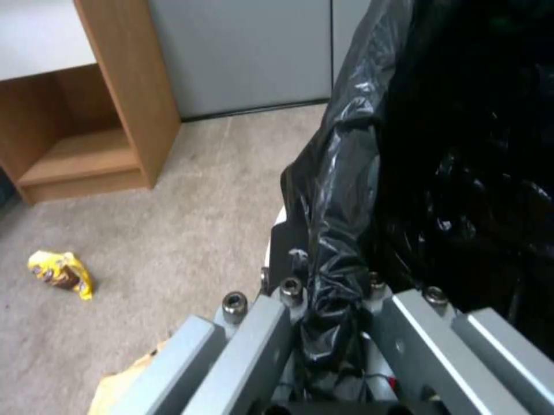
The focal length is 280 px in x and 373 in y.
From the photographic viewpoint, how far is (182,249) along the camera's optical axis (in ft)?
2.028

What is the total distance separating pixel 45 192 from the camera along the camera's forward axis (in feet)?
2.610

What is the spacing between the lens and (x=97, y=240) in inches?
26.57

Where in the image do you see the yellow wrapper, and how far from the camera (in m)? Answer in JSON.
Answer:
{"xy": [61, 273], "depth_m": 0.601}

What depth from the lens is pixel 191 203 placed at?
2.347ft

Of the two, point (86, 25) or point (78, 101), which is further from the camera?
point (78, 101)

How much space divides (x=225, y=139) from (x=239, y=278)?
445 millimetres

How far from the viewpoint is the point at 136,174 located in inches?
30.53

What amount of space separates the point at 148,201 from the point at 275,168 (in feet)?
1.138

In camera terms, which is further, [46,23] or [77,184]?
[77,184]

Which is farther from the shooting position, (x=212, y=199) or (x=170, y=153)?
(x=170, y=153)

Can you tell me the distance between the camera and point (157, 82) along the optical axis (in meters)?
0.846

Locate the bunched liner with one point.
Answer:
[347,190]

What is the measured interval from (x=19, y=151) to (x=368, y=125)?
102.9 cm

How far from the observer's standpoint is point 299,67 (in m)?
0.904

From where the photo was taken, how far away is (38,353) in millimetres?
503

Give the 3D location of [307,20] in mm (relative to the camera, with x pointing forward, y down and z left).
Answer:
(834, -428, -96)

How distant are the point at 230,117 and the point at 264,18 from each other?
0.877ft

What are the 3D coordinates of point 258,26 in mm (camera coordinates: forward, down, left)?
(850, -423, 54)
